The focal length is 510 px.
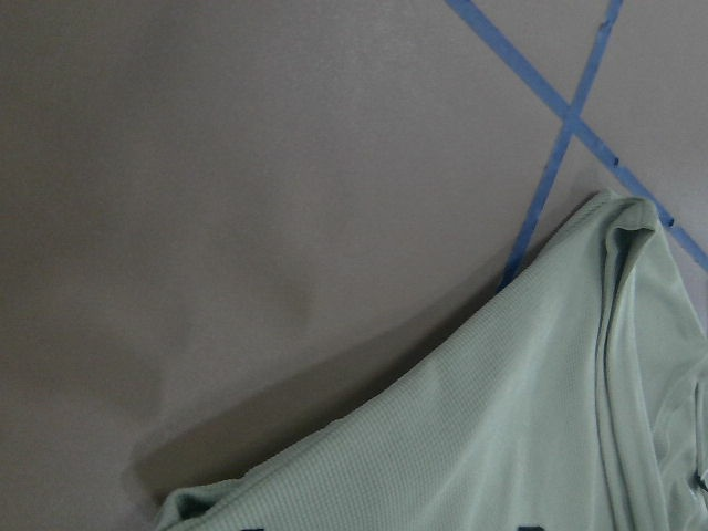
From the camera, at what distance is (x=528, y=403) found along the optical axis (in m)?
0.269

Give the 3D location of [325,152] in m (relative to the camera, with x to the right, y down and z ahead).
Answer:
(-0.011, -0.044, 0.195)

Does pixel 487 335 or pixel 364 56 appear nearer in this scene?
pixel 364 56

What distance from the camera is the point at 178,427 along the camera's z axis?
7.06 inches

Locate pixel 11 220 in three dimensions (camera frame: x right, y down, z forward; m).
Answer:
(-0.098, -0.014, 0.147)

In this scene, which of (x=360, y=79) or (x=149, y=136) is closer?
(x=149, y=136)

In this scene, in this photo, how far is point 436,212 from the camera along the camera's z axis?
22.8cm

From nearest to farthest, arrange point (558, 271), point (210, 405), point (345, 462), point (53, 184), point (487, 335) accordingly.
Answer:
point (53, 184)
point (210, 405)
point (345, 462)
point (487, 335)
point (558, 271)

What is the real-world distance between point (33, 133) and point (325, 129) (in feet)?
0.311

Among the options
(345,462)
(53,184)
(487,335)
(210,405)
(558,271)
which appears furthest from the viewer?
(558,271)

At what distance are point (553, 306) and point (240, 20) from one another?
0.659 feet

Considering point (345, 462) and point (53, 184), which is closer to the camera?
point (53, 184)

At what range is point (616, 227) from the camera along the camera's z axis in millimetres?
289

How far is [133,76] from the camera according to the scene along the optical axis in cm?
15.9

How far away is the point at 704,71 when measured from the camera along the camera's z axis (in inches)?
12.71

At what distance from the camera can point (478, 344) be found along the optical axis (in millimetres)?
244

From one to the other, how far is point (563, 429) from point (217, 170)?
0.234 meters

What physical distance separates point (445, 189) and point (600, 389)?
16.6 centimetres

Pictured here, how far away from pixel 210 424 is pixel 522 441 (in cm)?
16.8

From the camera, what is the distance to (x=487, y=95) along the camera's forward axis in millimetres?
236

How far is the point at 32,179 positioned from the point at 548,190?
22.5 centimetres

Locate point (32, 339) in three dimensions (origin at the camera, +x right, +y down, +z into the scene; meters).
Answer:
(-0.096, 0.021, 0.154)

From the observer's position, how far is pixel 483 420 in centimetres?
24.2
